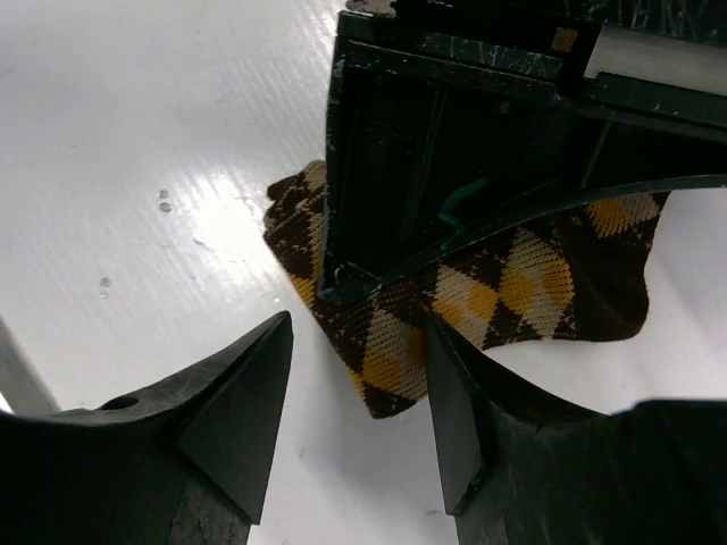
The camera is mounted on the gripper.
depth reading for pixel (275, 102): 17 cm
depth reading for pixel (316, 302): 16 cm
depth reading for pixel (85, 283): 18 cm
